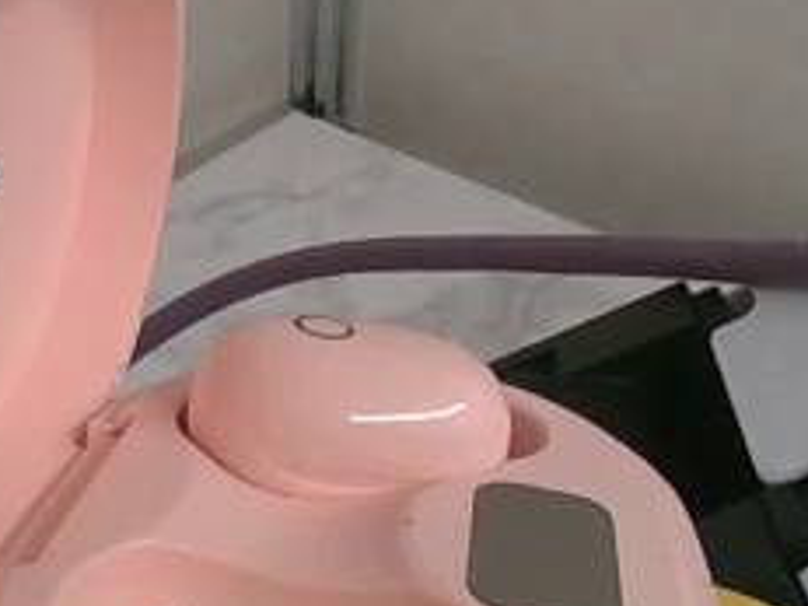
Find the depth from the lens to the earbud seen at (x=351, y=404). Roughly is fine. About 9 centimetres.
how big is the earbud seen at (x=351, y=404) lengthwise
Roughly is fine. About 2 centimetres.
